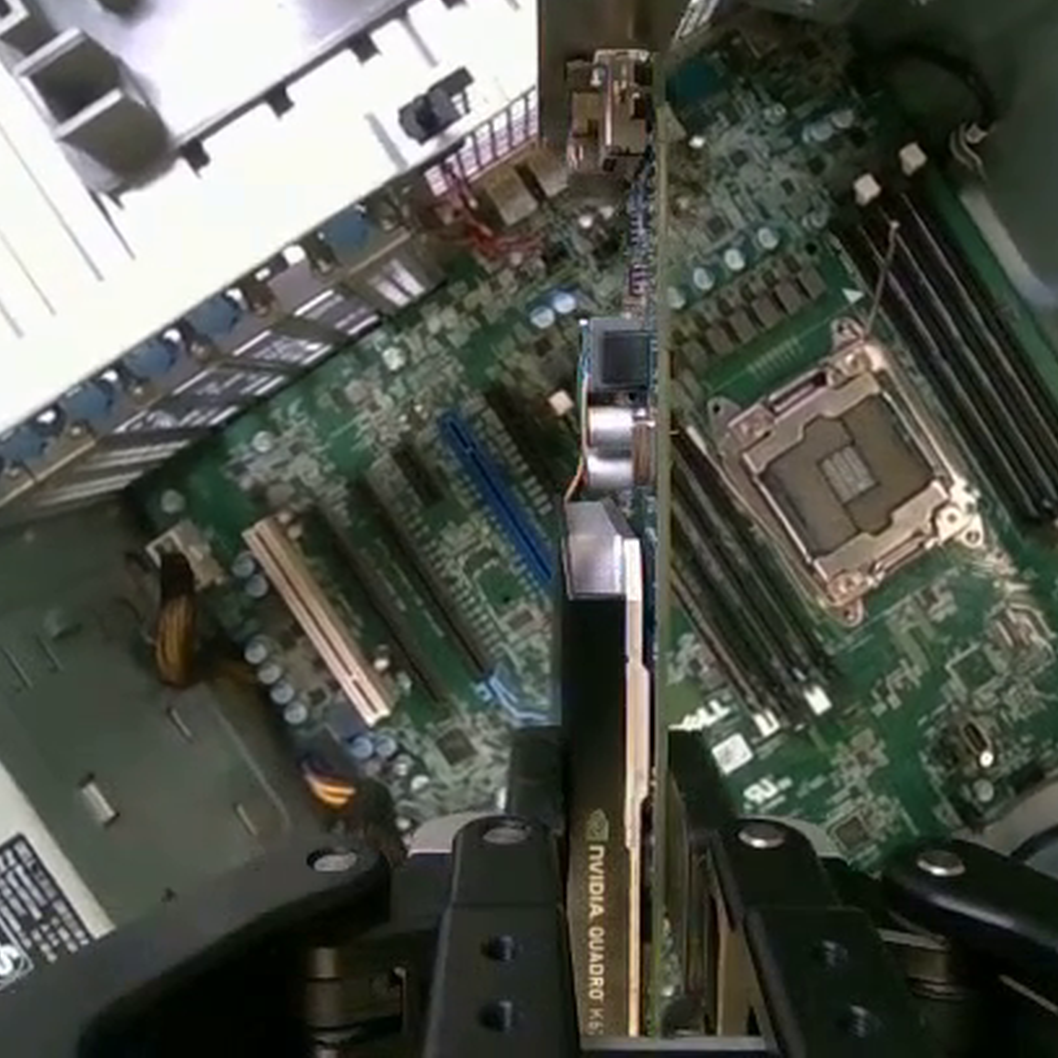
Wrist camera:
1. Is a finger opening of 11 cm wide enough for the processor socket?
yes
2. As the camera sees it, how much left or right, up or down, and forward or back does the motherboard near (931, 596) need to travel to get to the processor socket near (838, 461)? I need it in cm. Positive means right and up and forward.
(-3.7, +5.2, -0.4)
